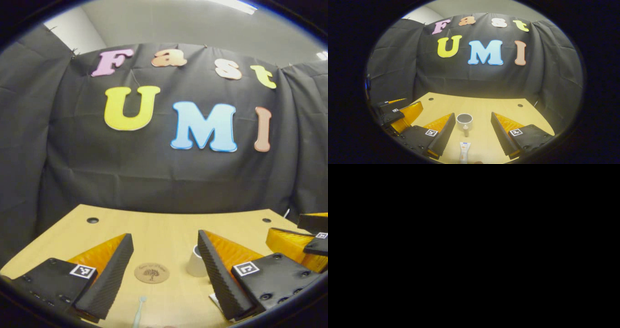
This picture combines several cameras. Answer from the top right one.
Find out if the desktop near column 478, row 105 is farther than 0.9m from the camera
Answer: no
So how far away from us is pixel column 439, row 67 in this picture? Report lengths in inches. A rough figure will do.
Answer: approximately 30in
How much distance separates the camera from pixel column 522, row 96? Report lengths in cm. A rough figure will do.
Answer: approximately 69cm
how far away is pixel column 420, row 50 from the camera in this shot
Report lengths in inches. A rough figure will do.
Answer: approximately 29in
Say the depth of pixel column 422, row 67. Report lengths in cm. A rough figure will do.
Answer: approximately 82cm
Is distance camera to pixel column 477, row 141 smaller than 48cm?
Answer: yes
